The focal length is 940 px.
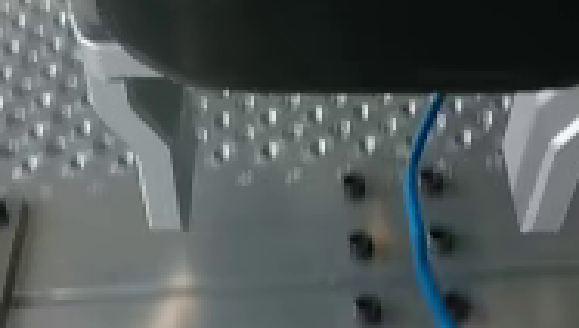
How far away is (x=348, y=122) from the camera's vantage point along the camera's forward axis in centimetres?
39.8

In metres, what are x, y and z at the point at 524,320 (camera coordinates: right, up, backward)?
(0.081, -0.054, -0.324)

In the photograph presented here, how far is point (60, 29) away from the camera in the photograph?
0.453m

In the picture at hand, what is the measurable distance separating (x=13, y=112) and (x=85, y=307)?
116 millimetres

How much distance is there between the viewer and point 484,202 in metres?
0.362

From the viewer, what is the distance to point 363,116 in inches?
15.78

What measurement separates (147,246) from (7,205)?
6.0 cm

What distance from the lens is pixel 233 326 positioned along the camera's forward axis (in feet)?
1.077

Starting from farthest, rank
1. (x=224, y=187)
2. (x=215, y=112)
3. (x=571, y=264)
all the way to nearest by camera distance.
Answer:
(x=215, y=112), (x=224, y=187), (x=571, y=264)

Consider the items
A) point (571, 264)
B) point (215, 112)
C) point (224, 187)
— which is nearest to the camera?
point (571, 264)

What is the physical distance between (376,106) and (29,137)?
5.86 inches

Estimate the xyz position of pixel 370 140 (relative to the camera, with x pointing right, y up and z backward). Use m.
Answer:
(0.033, 0.010, -0.390)

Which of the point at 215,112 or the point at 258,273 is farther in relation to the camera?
the point at 215,112

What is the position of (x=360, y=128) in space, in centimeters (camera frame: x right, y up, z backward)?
(3.0, 1.5, -39.4)

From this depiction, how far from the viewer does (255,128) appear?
39.7cm

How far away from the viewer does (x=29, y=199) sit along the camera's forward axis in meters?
0.375

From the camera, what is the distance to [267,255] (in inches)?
13.77

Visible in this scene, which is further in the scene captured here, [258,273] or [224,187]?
[224,187]

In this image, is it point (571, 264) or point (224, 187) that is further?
point (224, 187)

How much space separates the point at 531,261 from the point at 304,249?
0.082 meters

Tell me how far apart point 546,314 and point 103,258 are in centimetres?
16.1

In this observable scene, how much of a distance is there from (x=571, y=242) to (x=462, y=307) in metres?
0.052

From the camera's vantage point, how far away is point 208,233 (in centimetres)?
35.8
